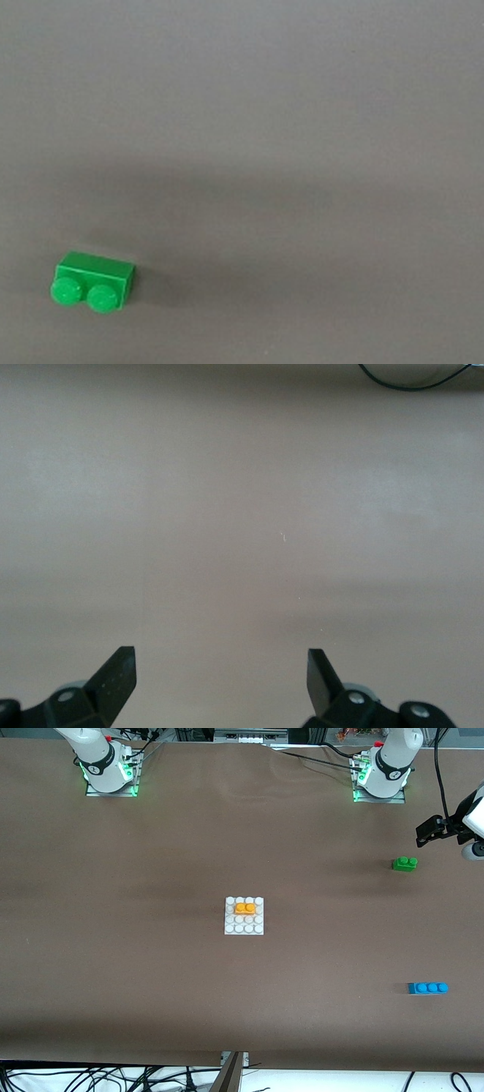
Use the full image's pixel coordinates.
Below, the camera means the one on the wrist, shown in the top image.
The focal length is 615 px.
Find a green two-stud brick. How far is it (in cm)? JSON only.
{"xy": [92, 282], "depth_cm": 54.3}
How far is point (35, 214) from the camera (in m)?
0.570
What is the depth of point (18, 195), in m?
0.565
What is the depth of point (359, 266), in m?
0.586
